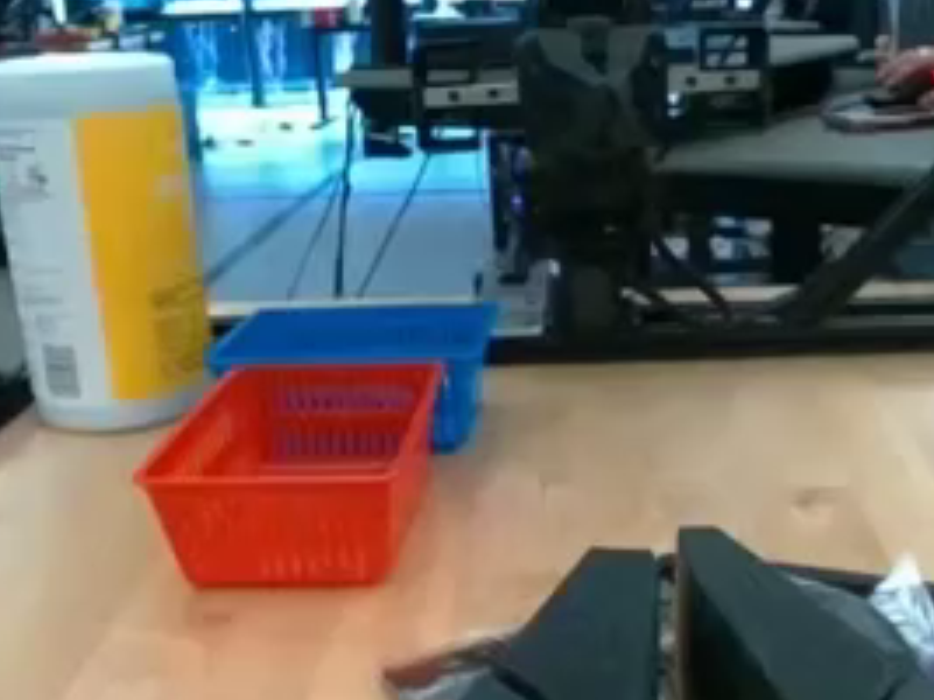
Tell me the width of the yellow jar in the real world.
4.0 in
I need the length of the yellow jar.
8.5 in
So how far away from us is the yellow jar in this picture?
25.0 in
